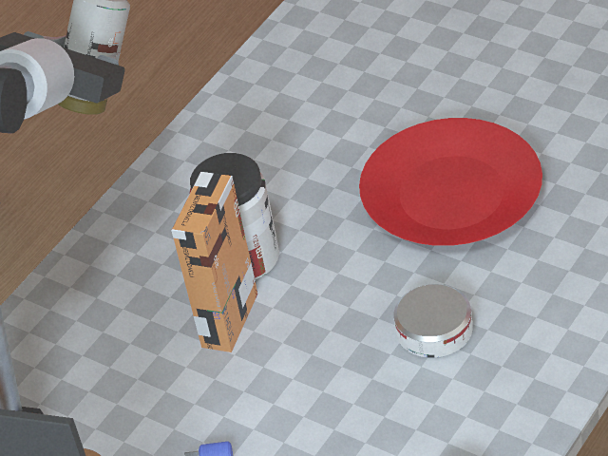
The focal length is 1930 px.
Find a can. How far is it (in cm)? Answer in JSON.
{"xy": [433, 320], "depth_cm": 210.4}
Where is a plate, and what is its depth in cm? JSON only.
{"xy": [450, 181], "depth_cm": 229.5}
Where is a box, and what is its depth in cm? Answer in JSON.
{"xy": [215, 261], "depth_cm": 206.7}
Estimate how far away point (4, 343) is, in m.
1.877
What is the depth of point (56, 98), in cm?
193.0
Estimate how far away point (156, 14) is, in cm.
402.1
